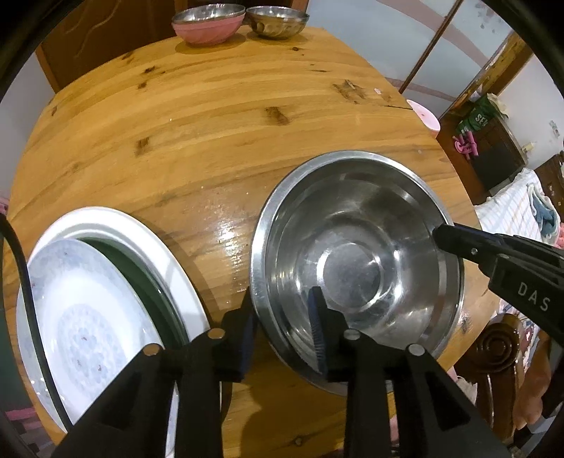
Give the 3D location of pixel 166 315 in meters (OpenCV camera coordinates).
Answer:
(-0.069, 0.046, 0.112)

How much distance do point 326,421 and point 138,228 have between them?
7.90 inches

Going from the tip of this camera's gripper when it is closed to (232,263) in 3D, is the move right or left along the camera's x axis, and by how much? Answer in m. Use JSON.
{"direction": "left", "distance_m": 0.033}

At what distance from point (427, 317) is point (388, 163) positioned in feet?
0.370

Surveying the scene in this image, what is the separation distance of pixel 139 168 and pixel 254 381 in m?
0.197

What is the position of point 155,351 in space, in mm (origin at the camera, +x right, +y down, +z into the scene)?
(-47, 42, 64)

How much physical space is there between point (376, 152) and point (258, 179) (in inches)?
5.07

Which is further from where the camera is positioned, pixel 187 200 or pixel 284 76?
pixel 284 76

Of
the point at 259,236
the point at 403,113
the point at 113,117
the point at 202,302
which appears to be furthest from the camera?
the point at 403,113

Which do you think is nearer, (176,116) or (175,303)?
(175,303)

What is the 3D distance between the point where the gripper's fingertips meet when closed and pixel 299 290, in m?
0.017

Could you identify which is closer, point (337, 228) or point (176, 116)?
point (337, 228)

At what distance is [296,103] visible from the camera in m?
0.203

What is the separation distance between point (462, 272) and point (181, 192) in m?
0.221

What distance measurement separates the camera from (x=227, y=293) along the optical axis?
5.58 inches

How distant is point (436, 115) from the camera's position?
1.224 metres

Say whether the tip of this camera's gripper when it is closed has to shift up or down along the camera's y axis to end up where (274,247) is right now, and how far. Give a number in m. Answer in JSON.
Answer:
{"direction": "up", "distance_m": 0.031}

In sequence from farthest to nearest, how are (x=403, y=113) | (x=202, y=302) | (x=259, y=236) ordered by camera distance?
(x=403, y=113), (x=202, y=302), (x=259, y=236)

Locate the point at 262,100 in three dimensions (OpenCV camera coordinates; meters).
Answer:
(-0.019, -0.148, 0.198)

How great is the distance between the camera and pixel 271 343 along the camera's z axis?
0.306 ft

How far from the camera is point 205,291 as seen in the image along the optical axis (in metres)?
0.140

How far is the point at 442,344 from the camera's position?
0.098 m

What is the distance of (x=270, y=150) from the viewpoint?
0.587 ft

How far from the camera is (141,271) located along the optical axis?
0.116 m

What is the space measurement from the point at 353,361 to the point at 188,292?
0.099 m

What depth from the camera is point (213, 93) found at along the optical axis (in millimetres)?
194

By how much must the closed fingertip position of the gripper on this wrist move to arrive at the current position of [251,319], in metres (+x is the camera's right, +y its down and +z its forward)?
(-0.013, 0.001, -0.037)
